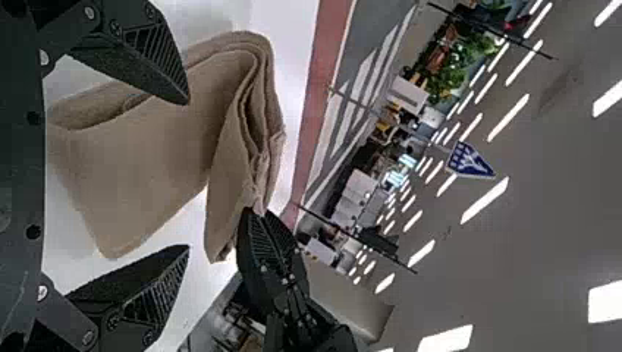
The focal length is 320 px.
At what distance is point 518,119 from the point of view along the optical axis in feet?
18.83

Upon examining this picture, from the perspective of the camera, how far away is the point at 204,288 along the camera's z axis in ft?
2.33

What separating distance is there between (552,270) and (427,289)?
2.46 metres

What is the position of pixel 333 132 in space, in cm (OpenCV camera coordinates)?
(36.3, -67.6, 512.1)

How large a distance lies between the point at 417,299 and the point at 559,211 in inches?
109.20

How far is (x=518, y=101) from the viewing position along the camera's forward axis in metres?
6.22

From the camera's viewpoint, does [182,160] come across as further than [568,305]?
No

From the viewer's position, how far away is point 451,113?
10.64m

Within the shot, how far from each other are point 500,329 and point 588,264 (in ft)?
3.49

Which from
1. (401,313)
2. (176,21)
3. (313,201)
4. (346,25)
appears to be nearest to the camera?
(176,21)

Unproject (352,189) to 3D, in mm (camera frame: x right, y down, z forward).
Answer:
(1121, 409, 8581)

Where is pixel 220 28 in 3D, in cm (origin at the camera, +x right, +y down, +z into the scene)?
(-9.0, -14.6, 31.6)

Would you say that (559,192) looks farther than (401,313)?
No

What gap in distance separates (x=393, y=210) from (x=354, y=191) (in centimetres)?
171.1

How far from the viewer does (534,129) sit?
494.6 cm

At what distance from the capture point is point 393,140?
29.745 feet

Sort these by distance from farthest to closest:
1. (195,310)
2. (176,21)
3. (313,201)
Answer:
(313,201), (195,310), (176,21)

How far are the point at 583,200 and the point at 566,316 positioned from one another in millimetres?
1209

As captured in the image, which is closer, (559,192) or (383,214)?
(559,192)

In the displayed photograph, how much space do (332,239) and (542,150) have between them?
18.410ft

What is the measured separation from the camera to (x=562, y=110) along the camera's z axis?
4430mm

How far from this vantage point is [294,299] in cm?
27.9

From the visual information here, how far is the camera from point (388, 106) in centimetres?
784.3
